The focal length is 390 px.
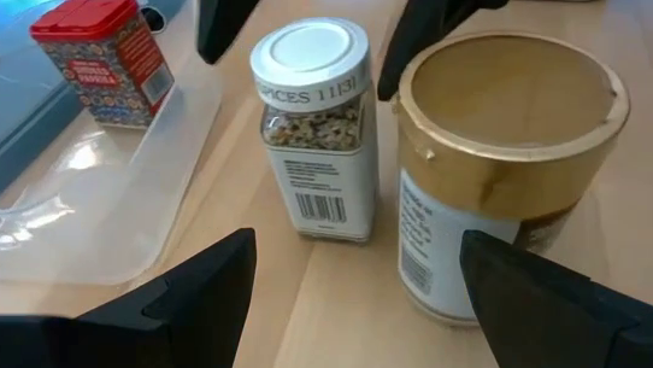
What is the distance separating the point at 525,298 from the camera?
0.078 meters

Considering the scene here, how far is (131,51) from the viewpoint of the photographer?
10.02 inches

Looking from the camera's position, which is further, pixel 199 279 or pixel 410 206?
pixel 410 206

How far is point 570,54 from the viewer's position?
116mm

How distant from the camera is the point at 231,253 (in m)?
0.086

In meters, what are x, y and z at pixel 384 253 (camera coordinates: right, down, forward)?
(0.030, 0.036, 0.204)

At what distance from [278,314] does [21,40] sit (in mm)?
277

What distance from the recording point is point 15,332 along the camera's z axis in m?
0.034

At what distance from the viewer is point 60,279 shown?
214 mm

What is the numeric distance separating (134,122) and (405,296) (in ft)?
0.765

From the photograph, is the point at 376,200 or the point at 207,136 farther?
the point at 207,136

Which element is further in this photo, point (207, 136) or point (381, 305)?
point (207, 136)

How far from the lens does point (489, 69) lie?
122 millimetres

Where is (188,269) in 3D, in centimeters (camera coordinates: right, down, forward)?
(-2.8, 1.7, 7.7)

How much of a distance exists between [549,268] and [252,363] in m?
0.140

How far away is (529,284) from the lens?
0.077m

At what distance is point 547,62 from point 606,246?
0.398 ft

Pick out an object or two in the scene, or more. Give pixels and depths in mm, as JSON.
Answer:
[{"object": "cylinder", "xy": [504, 165], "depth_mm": 96}, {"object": "jar", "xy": [316, 128], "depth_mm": 146}]
